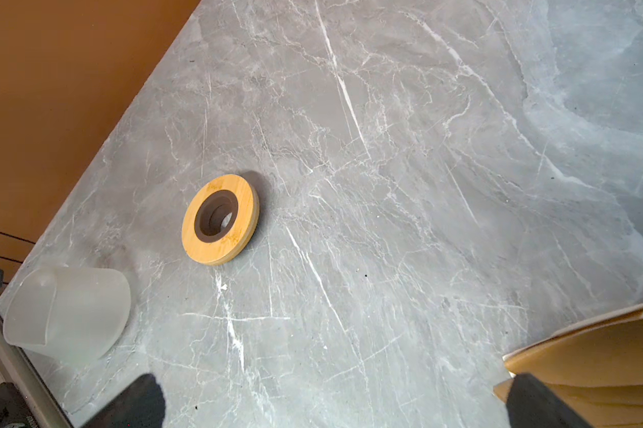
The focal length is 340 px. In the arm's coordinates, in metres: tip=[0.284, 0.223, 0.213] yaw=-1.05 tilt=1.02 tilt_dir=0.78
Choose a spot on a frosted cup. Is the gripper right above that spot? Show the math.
Frosted cup: pixel (67, 314)
Where the gripper would land: (440, 392)
Offset right in the picture: about -0.355 m
Offset up in the picture: about 0.070 m
Picture right, in the arm's axes = (cos(yaw), sin(yaw)) = (cos(-1.05), sin(-1.05)) = (0.498, -0.867)
Picture up, in the arm's axes = (-sin(yaw), cos(yaw)) = (0.867, 0.498)
Move = offset right * picture right + offset up * picture up = -0.355 * (0.498, -0.867) + 0.070 * (0.867, 0.498) = (-0.116, 0.343) m
Target = tip + move = (0.284, 0.223) + (-0.116, 0.343) = (0.168, 0.566) m
Distance to move = sqrt((-0.116)^2 + 0.343^2) = 0.362 m
Lined up (within 0.02 m)? 0.362 >= 0.02, so no
